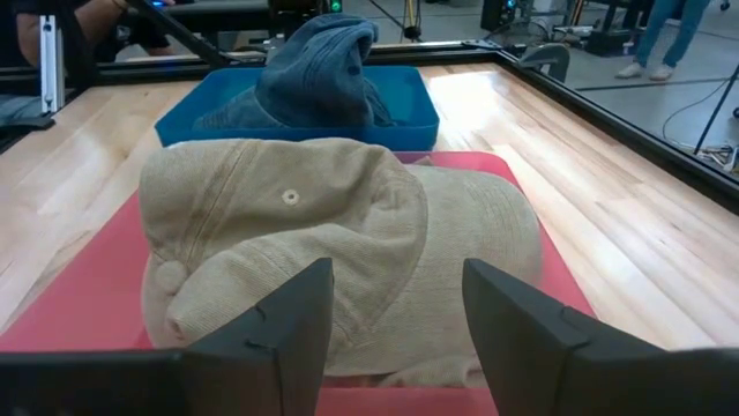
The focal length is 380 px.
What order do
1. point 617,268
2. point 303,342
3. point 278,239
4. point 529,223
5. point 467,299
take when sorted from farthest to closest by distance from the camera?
point 617,268 > point 529,223 > point 278,239 > point 467,299 > point 303,342

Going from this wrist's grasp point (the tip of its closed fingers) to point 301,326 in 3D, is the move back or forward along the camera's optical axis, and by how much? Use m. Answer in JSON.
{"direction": "back", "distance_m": 0.041}

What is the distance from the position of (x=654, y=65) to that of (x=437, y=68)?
405.7cm

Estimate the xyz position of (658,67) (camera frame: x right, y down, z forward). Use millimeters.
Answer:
(2767, -1358, 3494)

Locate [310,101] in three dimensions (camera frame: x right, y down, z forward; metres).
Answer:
(-0.046, -0.091, 0.307)

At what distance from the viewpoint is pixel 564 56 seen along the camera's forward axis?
0.640m

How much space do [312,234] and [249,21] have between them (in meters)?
0.979

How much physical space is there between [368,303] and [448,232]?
0.176ft

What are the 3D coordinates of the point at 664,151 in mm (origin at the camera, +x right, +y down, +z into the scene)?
(319, -64, 395)

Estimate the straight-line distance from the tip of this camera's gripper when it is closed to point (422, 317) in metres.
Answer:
0.054

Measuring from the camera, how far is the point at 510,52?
722 mm

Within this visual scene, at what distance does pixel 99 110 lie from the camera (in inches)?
21.54

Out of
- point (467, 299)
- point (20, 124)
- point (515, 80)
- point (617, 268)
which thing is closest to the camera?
point (467, 299)

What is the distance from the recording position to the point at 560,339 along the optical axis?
0.063 m

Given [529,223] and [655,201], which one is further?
[655,201]

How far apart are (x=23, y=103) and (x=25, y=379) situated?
2.364ft

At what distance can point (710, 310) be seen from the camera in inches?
9.67

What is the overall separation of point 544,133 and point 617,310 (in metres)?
0.279

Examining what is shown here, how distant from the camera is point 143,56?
29.23 inches

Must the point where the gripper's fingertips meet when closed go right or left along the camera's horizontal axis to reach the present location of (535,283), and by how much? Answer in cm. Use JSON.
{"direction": "right", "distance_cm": 7.8}

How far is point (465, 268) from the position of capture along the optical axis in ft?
0.345

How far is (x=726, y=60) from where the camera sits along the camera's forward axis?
3.681m

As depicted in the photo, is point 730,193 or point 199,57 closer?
point 730,193

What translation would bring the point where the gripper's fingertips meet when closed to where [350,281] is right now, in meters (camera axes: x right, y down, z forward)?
(-0.017, 0.009, 0.036)

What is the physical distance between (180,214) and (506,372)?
159 millimetres

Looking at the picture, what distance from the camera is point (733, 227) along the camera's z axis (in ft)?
1.034
